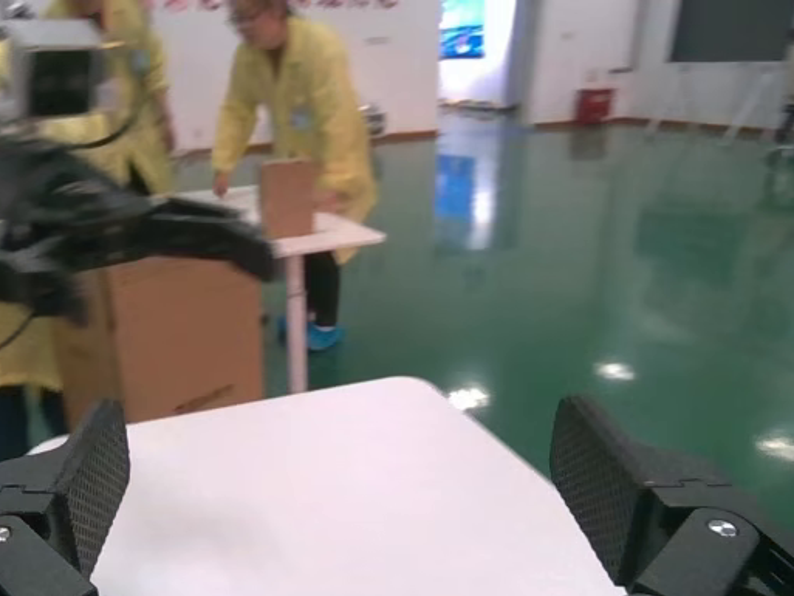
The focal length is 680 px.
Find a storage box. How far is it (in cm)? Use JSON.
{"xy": [164, 355], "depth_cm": 137.9}
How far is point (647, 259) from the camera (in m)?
3.37
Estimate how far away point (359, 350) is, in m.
2.72
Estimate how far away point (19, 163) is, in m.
0.40
